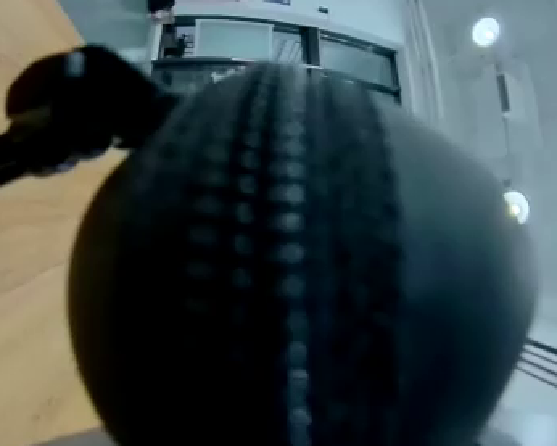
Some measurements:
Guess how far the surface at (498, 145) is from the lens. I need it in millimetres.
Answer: 2986 millimetres.
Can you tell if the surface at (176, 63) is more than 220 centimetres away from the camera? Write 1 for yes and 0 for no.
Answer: 1
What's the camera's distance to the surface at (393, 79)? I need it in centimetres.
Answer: 428.2 centimetres.
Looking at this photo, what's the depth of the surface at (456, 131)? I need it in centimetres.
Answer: 371.4 centimetres.
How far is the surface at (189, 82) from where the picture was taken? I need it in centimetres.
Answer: 345.4 centimetres.
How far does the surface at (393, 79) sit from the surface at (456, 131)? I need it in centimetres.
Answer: 159.1 centimetres.
